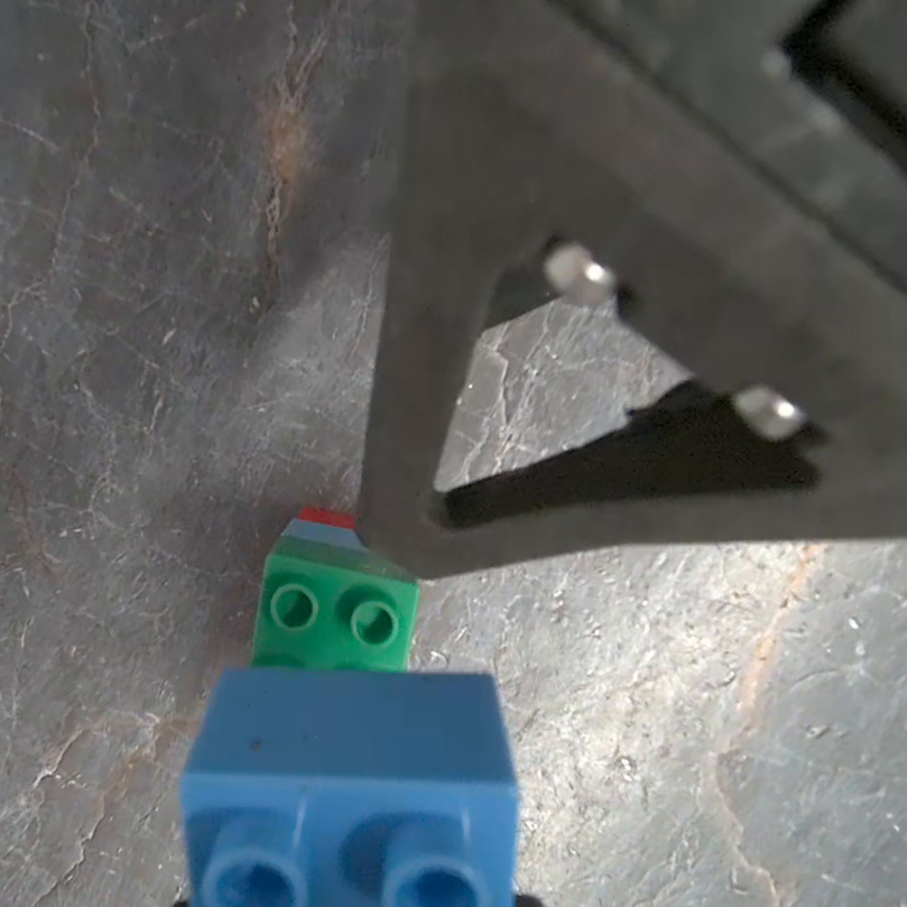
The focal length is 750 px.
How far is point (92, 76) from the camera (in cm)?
19.0
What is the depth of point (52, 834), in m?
0.227
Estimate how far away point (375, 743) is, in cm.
7.6
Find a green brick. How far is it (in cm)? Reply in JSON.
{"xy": [338, 599], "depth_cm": 14.4}
